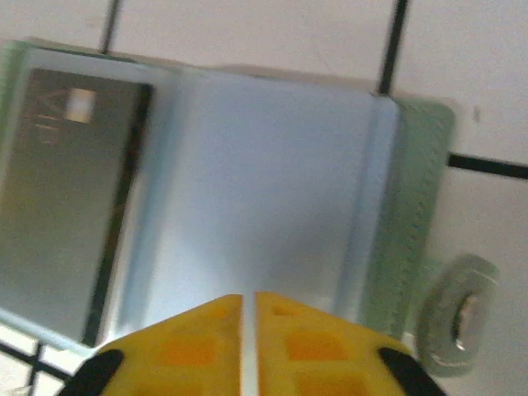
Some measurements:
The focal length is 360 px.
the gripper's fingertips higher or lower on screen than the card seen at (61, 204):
Lower.
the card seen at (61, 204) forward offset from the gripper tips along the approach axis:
1.4 inches.
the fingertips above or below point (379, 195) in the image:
Below.
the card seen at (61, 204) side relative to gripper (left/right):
Left.
